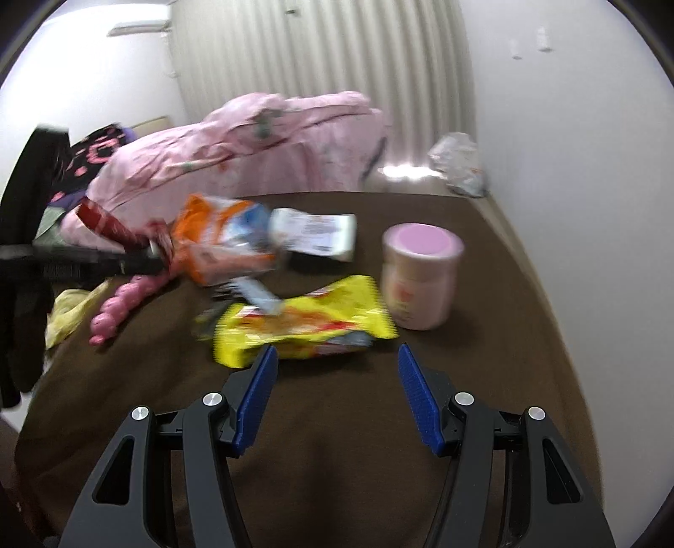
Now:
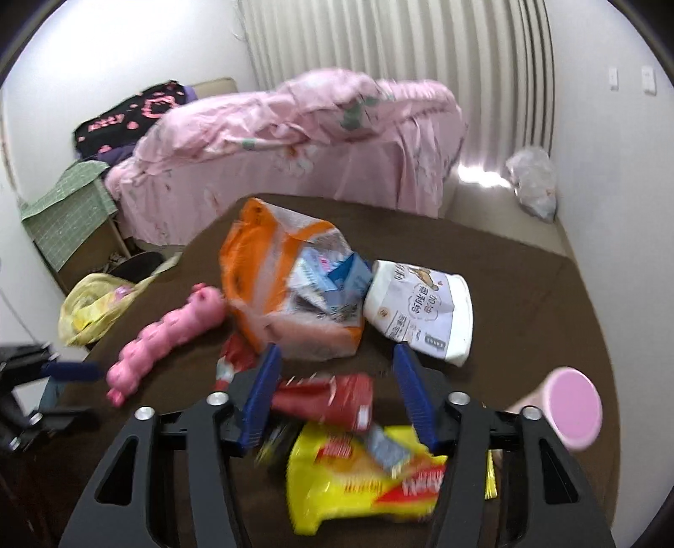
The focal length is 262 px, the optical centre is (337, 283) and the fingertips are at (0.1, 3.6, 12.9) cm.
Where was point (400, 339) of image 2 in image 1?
[296, 249]
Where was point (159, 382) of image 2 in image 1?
[133, 322]
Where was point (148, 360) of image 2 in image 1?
[124, 306]
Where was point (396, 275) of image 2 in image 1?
[290, 215]
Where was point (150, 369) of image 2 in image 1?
[125, 315]
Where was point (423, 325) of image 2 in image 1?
[314, 240]
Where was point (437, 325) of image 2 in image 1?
[326, 239]
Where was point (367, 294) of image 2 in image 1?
[269, 227]
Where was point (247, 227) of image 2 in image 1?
[191, 213]
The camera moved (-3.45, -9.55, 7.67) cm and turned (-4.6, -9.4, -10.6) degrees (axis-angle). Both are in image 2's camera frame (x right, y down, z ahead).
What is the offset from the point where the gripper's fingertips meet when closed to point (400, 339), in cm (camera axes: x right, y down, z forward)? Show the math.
Match in image 1: (296, 249)
Lens distortion: small
With the camera's turn undone = (296, 249) rotated by (4.6, 9.4, 10.6) degrees = (348, 225)
Shift in y = 225 - 339 = -114 px
Pixels from centre = 225 - 283 = -58 px
Depth = (focal length · move down - pixels from centre · move ahead) / shift = (262 · (-9.55) - (-58) · 7.67) / (-114) = (-2502.1 - (-444.86)) / (-114) = -2057.24 / (-114) = 18.0 cm
Right of the camera ≈ 4.5 cm
Down from the camera ≈ 4.1 cm
From the fingertips = (right, down, depth) - fingertips = (4.5, 4.1, 18.0) - (0.1, 3.6, 12.9) = (4.4, 0.5, 5.1) cm
Would the fingertips close on that exact spot? no
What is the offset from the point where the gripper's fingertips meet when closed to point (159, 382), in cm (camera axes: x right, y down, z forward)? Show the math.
Match in image 1: (133, 322)
Lens distortion: too large to triangulate
Estimated depth ≈ 16.9 cm
Right of the camera ≈ -14.9 cm
Down from the camera ≈ 8.3 cm
From the fingertips = (right, down, depth) - fingertips = (-14.9, 8.3, 16.9) - (0.1, 3.6, 12.9) = (-15.0, 4.7, 4.0) cm
Would the fingertips close on that exact spot? no
